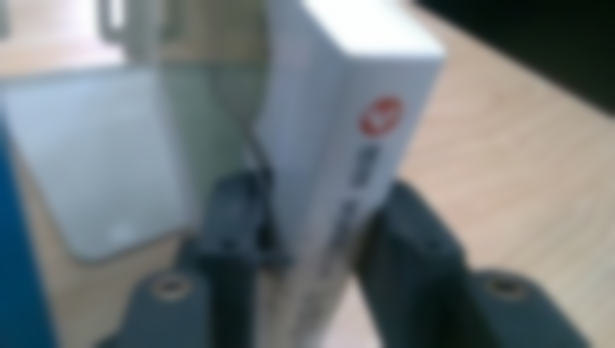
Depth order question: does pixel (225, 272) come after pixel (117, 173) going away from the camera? no
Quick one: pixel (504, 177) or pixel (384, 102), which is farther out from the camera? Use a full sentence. Depth comparison of pixel (384, 102) and pixel (504, 177): the farther is pixel (504, 177).
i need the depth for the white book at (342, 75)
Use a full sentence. The z-distance from the camera to the white book at (342, 75) is 2.6 inches.
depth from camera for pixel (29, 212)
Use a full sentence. Along the camera's viewing axis, pixel (29, 212) is 7.3 inches out.
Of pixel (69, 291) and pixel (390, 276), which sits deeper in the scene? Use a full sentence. Between pixel (69, 291) and pixel (390, 276), the object deeper in the scene is pixel (69, 291).
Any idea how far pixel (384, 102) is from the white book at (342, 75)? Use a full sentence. The white book at (342, 75) lies at a distance from pixel (384, 102) of about 0.3 inches.
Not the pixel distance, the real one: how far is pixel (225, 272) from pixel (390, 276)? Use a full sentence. The distance separating pixel (225, 272) and pixel (390, 276) is roughly 1.1 inches.
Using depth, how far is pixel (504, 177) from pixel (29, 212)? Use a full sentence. Pixel (504, 177) and pixel (29, 212) sit about 9.7 inches from each other.
